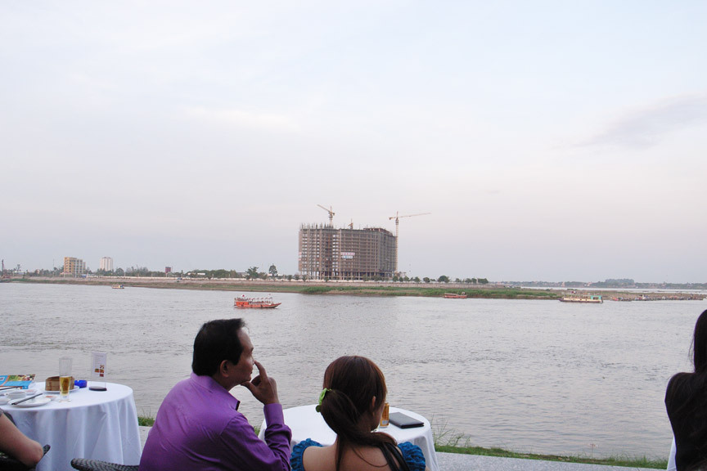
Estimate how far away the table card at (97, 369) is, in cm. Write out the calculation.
Endpoints: (97, 352), (97, 391)
Real size ≈ 28.1 cm
Size in pixels = 391 − 352 = 39 px
Focal length ≈ 550 px
Depth = focal length × real size / size in pixels = 550 × 28.1 / 39 = 396.3 cm
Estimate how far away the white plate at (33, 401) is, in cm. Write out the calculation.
Endpoints: (13, 405), (52, 398)
Real size ≈ 23.7 cm
Size in pixels = √((52 − 13)² + (405 − 398)²) = 40 px
Depth = focal length × real size / size in pixels = 550 × 23.7 / 40 = 325.9 cm
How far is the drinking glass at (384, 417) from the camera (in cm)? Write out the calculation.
Endpoints: (387, 402), (383, 427)
Real size ≈ 14.1 cm
Size in pixels = √((387 − 383)² + (427 − 402)²) = 25 px
Depth = focal length × real size / size in pixels = 550 × 14.1 / 25 = 310.2 cm
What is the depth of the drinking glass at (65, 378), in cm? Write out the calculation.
Endpoints: (65, 357), (65, 400)
Real size ≈ 27.5 cm
Size in pixels = 400 − 357 = 43 px
Depth = focal length × real size / size in pixels = 550 × 27.5 / 43 = 351.7 cm
